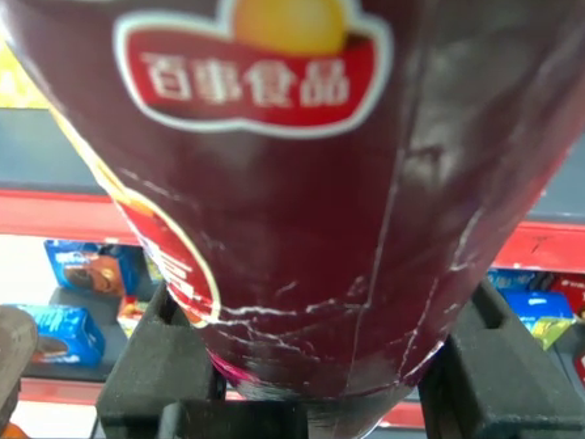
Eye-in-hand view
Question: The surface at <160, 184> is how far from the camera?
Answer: 0.044 m

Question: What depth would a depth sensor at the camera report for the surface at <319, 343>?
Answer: 0.064 m

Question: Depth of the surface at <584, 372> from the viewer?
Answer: 0.689 m

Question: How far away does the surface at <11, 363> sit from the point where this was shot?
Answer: 0.296 m

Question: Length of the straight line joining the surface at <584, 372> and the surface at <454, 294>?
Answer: 0.795 m

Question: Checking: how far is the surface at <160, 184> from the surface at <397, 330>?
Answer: 0.040 m

